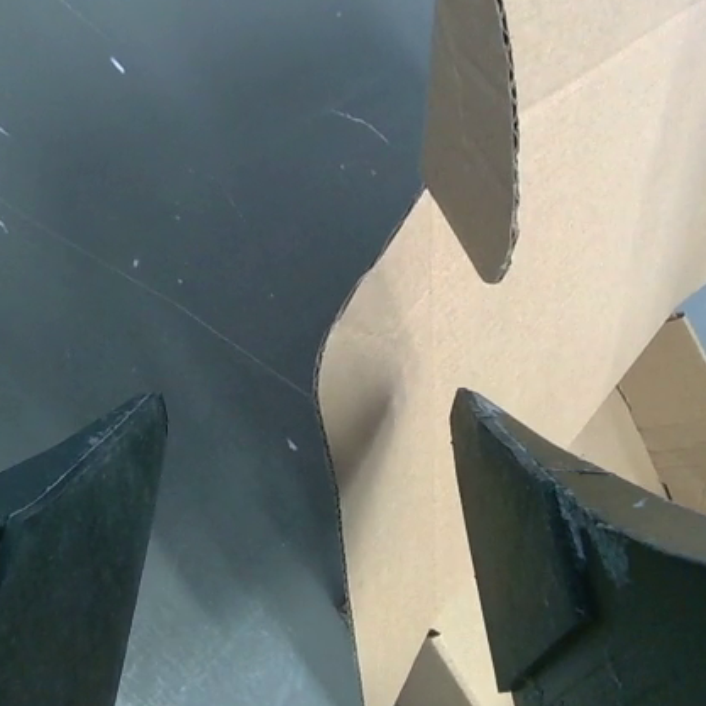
The side offset from the fingertips to the cardboard near (603, 226) works out to 4.5in right.
Only counting the approach direction, the cardboard near (603, 226) is forward of the fingertip plane by 4.3in.
